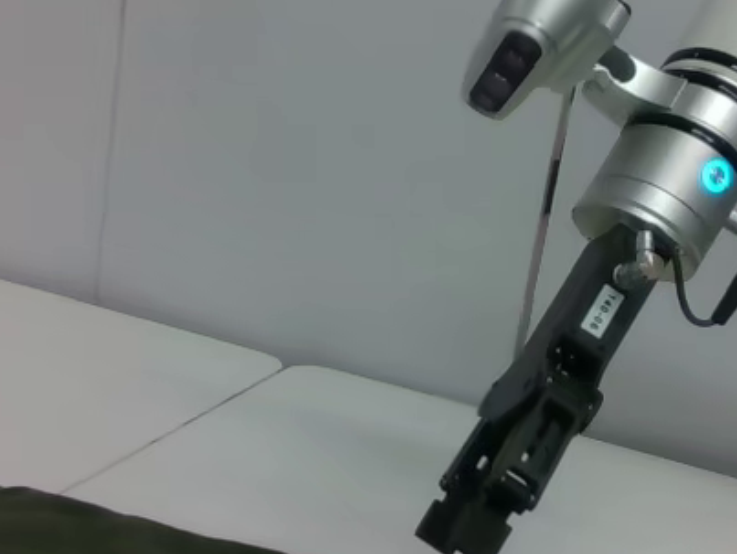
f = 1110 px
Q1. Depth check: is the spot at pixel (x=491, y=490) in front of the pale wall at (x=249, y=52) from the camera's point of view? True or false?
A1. true

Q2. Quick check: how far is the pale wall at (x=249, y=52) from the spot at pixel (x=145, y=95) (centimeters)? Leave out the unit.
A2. 9.9

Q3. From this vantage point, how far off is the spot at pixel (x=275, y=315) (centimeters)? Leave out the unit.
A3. 89.6

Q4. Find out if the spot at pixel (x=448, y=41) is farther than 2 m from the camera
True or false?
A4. false

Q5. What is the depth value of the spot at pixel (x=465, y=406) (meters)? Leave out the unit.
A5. 0.839

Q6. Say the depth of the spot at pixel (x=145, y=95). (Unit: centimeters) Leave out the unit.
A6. 89.8

